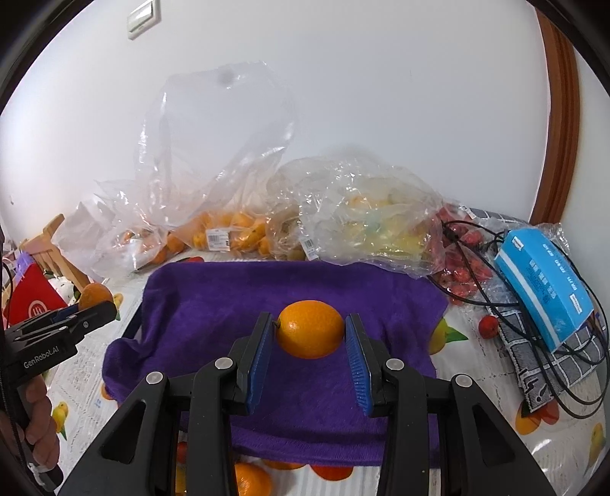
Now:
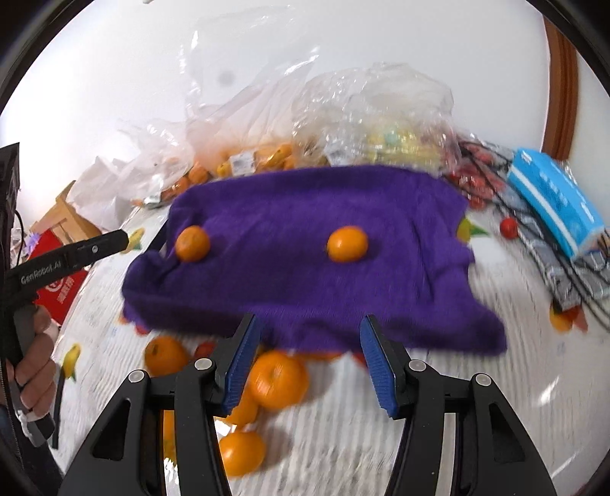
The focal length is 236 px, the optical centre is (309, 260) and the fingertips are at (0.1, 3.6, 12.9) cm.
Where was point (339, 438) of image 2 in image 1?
out of view
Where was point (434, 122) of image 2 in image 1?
[418, 222]
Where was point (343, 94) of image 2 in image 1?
[321, 185]
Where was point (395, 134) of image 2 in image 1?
[375, 231]
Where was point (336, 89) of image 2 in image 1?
[314, 179]
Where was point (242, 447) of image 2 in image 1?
out of view
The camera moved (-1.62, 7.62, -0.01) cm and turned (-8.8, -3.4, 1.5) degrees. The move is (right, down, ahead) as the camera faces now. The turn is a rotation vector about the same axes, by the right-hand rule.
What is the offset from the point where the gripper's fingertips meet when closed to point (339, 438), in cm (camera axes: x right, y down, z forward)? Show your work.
Same point in image 1: out of view, so can't triangulate
Estimated depth: about 12.5 cm
Right of the camera: about 2.0 cm
Down from the camera: about 12.1 cm
From the fingertips = (right, down, depth) - fingertips = (2.0, 12.1, 12.5) - (0.1, 3.6, 12.9) = (1.9, 8.5, -0.4) cm
Between the fingers? no
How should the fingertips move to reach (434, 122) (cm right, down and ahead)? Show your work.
Same point in image 1: (418, 222)
Lens distortion: too large to triangulate
Estimated depth: about 19.9 cm
Right of the camera: about 13.6 cm
Down from the camera: about -15.0 cm
From the fingertips = (right, down, depth) - fingertips = (13.6, -15.0, 19.9) - (0.1, 3.6, 12.9) = (13.5, -18.6, 7.0) cm
Between the fingers? no
